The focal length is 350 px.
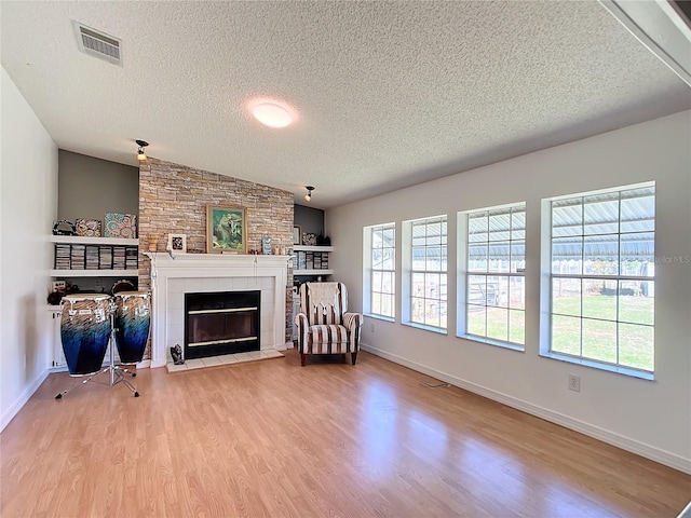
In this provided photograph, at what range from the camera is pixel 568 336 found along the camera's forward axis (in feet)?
10.0

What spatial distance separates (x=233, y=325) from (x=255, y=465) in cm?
312

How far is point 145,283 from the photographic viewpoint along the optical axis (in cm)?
465

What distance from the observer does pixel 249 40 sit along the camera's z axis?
2133 mm

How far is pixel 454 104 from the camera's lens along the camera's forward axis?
256 centimetres

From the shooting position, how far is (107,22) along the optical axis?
83.9 inches

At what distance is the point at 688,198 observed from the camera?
2.29 m

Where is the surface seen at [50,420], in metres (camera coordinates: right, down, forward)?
(-2.53, 1.38, 3.00)

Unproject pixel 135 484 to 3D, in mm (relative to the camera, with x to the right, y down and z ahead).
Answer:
(-1273, 1365, 2121)

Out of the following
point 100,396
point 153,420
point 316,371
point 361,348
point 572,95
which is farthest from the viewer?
point 361,348

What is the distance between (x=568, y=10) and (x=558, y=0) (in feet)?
0.28

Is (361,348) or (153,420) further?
(361,348)

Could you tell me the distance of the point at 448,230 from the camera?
4031mm

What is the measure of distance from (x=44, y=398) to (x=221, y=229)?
108 inches

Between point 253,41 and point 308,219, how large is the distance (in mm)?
4433

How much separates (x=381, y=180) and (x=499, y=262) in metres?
1.77

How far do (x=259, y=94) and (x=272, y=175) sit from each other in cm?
214

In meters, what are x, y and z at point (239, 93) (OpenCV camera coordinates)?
(-0.84, -1.31, 2.76)

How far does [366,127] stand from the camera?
3.09m

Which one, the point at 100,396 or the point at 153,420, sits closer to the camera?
the point at 153,420

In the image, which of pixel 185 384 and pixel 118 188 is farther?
pixel 118 188

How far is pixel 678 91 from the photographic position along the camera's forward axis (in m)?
2.13

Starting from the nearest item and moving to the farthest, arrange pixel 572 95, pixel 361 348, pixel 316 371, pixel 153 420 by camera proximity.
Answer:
pixel 572 95 → pixel 153 420 → pixel 316 371 → pixel 361 348
